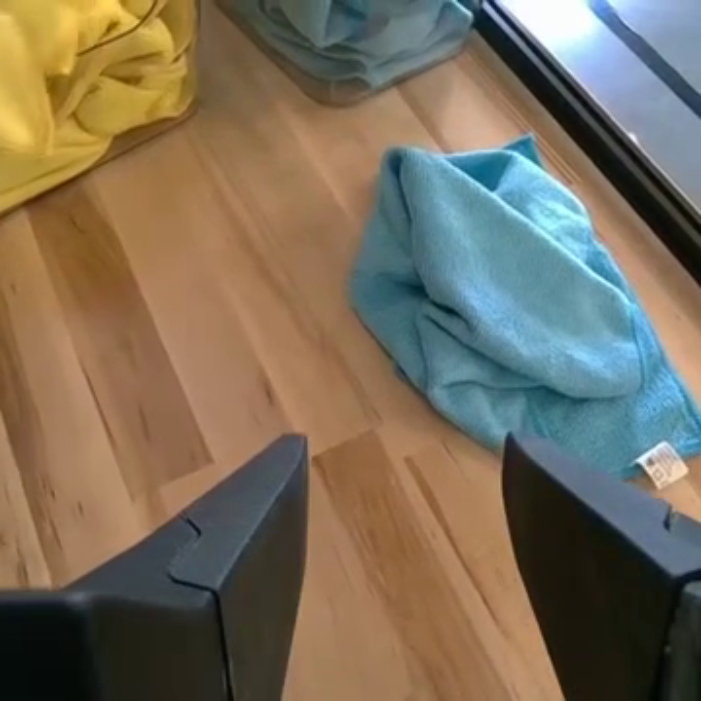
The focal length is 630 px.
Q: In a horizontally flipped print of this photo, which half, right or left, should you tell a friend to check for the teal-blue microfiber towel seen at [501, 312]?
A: Left.
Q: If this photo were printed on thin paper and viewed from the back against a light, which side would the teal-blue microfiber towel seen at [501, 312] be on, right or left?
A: Left.
